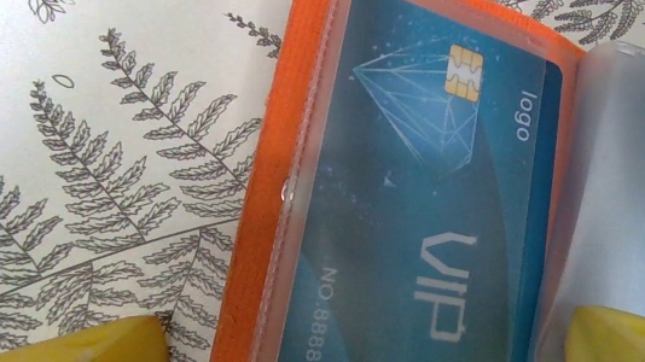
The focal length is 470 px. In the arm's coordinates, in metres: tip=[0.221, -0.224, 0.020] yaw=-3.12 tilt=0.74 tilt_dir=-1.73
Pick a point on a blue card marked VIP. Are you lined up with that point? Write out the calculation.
Blue card marked VIP: at (436, 235)
Where the gripper would land, going straight down: (364, 334)
Error right in the image ≈ 0.013 m
Error up in the image ≈ 0.019 m
Image right, in the arm's axes = (cos(yaw), sin(yaw)) = (cos(-3.12), sin(-3.12)) = (-1.000, -0.022)
Image up, in the arm's axes = (-sin(yaw), cos(yaw)) = (0.022, -1.000)
Move = error right * image right + error up * image up = 0.013 * (-1.000, -0.022) + 0.019 * (0.022, -1.000) = (-0.013, -0.019) m
Target = tip + move = (0.221, -0.224) + (-0.013, -0.019) = (0.208, -0.243) m
Length of the move = sqrt((-0.013)^2 + (-0.019)^2) = 0.023 m
Lined up (within 0.02 m)? 0.023 >= 0.02, so no
